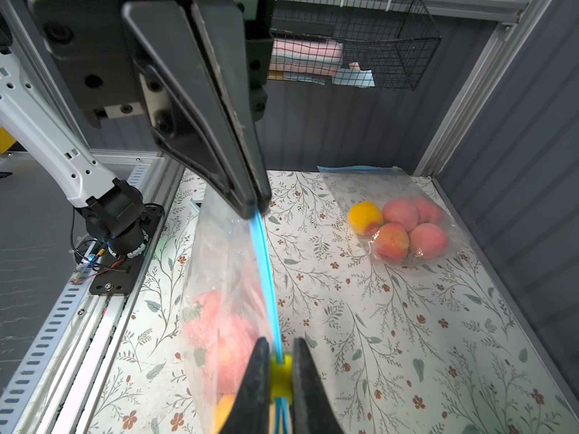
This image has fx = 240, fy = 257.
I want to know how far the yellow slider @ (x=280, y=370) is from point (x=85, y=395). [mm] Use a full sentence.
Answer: In the real scene, the yellow slider @ (x=280, y=370) and point (x=85, y=395) are separated by 440 millimeters, point to point.
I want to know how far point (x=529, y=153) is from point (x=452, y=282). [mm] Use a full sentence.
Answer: In the real scene, point (x=529, y=153) and point (x=452, y=282) are separated by 278 millimeters, point to point.
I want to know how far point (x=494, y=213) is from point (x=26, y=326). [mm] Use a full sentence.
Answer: In the real scene, point (x=494, y=213) and point (x=26, y=326) are separated by 921 millimeters, point to point.
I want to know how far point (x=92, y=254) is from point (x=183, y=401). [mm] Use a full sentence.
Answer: In the real scene, point (x=92, y=254) and point (x=183, y=401) are separated by 316 millimeters, point to point.
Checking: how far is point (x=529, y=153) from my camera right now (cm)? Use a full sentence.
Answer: Point (x=529, y=153) appears at a camera distance of 48.6 centimeters.
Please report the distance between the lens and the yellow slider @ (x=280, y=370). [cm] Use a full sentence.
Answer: From where the picture was taken, the yellow slider @ (x=280, y=370) is about 7.7 centimeters away.
